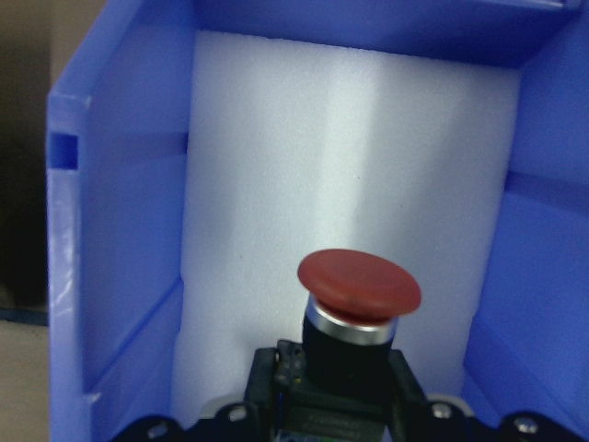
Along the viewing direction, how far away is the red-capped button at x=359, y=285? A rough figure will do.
13 centimeters
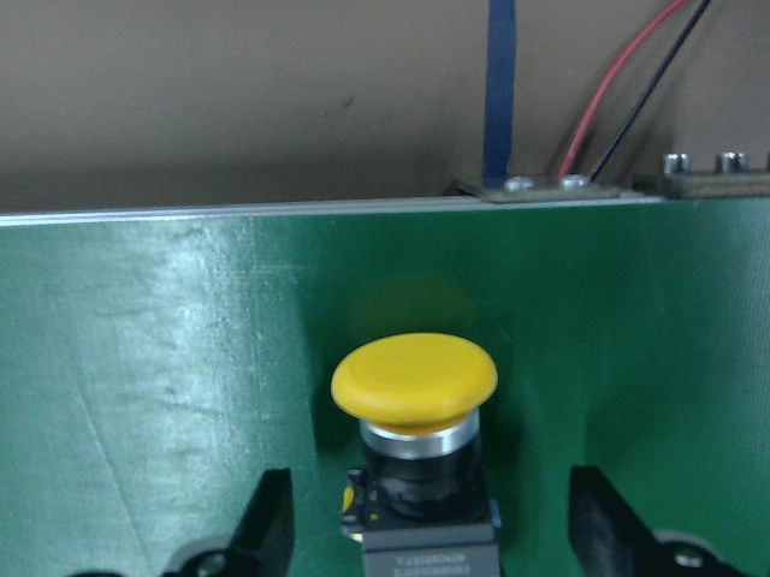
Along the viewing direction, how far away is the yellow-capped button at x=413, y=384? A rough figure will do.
13 centimeters
